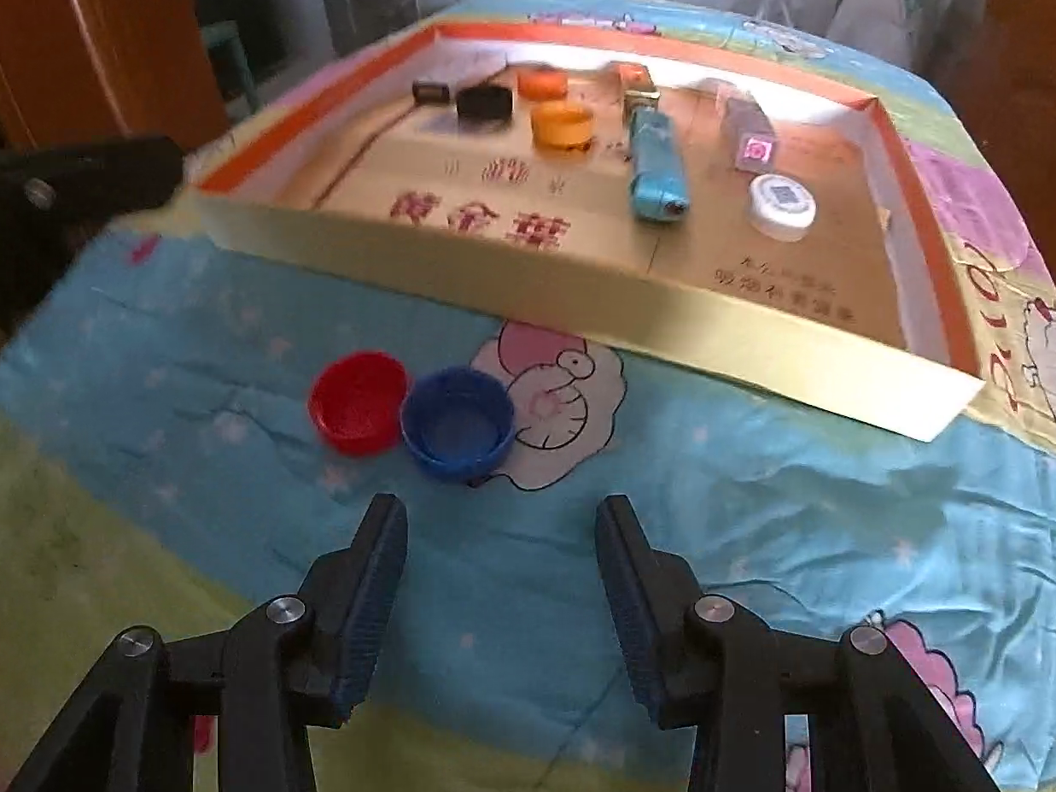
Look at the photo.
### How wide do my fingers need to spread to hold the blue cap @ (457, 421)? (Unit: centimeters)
3.0 centimeters

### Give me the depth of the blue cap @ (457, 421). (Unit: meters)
0.143 meters

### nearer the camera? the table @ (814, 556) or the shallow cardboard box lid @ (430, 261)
The table

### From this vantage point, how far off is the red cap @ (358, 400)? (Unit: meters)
0.150 meters

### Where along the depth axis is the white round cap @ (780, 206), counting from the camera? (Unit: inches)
7.1 inches

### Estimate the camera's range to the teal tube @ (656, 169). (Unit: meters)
0.192 meters

